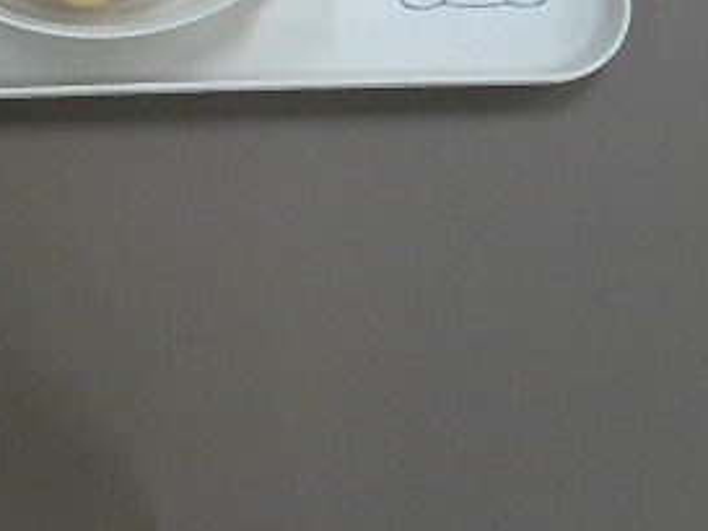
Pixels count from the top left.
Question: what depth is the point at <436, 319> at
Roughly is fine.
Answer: ~0.47 meters.

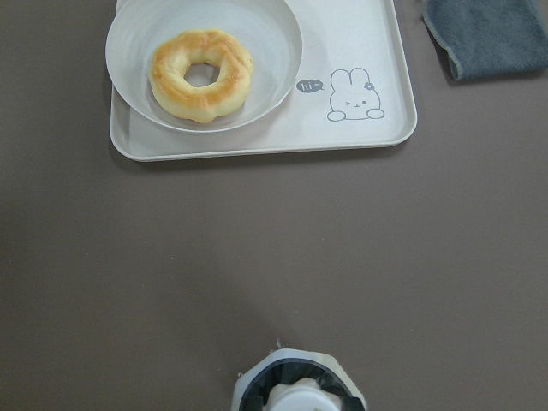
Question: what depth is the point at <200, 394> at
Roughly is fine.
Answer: ~0.33 meters.

